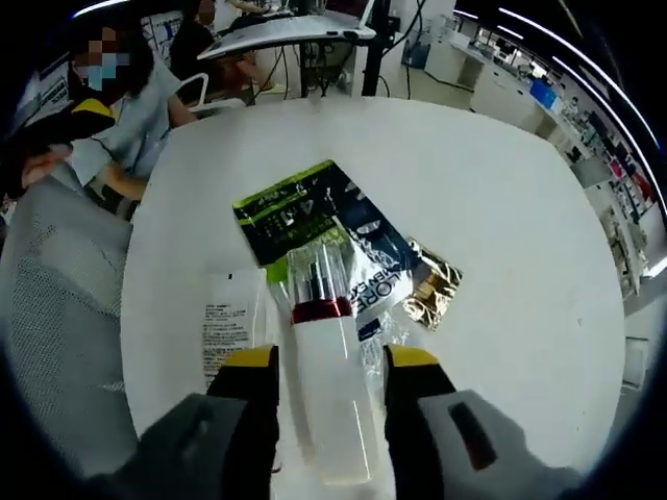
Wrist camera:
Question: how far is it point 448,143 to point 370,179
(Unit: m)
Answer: 0.172 m or so.

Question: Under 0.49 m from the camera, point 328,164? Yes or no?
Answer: Yes.

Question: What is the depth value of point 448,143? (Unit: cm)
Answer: Roughly 27.2 cm from the viewpoint.

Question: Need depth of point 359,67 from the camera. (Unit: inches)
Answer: Depth: 48.7 in.

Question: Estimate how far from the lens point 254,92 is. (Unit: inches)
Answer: 51.3 in.

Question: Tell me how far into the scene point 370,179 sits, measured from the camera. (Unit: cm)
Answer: It's roughly 22.3 cm from the lens.

